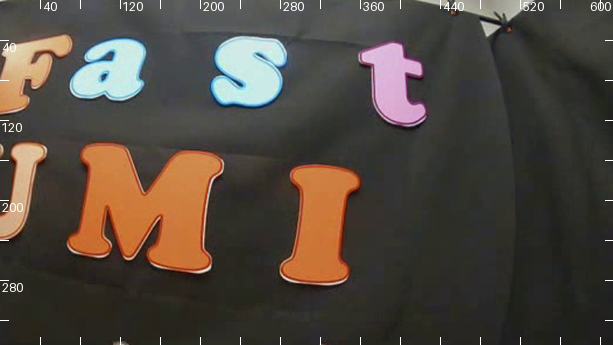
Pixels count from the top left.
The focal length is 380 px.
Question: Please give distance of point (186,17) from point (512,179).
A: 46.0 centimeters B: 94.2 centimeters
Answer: B

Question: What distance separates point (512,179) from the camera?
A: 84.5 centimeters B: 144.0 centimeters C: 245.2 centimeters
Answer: A

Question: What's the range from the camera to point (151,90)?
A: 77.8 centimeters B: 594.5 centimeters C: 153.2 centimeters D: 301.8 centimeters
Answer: A

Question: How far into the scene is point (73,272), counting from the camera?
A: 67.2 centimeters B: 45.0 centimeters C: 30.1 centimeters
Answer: A

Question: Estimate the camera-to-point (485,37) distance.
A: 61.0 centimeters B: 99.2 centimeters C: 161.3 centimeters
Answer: B

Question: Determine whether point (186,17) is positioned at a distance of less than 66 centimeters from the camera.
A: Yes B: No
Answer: B

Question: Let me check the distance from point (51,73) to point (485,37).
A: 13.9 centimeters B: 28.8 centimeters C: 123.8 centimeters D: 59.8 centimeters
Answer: C

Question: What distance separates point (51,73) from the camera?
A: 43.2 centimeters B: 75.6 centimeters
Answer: B

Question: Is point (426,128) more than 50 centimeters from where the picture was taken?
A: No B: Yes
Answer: B

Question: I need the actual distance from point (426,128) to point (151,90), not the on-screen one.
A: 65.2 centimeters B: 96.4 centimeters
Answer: A

